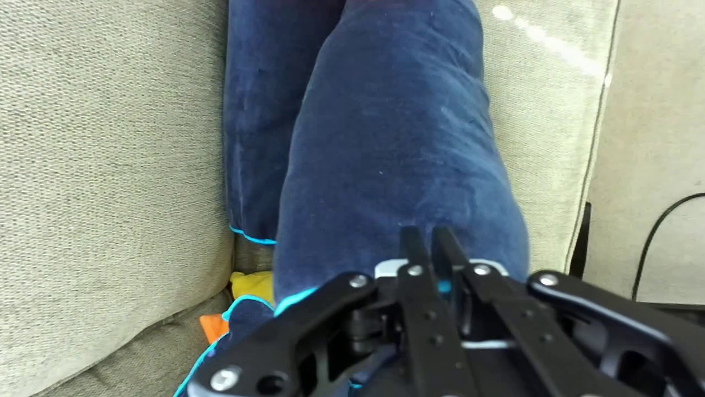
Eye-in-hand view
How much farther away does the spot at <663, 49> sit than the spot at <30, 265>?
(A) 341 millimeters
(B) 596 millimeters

(B) 596 millimeters

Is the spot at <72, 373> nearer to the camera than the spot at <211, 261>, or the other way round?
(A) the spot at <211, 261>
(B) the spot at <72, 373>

(B) the spot at <72, 373>

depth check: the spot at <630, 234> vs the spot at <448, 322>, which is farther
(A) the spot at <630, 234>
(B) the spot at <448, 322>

(A) the spot at <630, 234>

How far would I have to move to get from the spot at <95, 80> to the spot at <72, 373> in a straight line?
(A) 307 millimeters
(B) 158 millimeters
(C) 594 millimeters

(A) 307 millimeters

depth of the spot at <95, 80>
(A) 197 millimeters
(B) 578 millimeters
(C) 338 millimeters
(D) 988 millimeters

(C) 338 millimeters

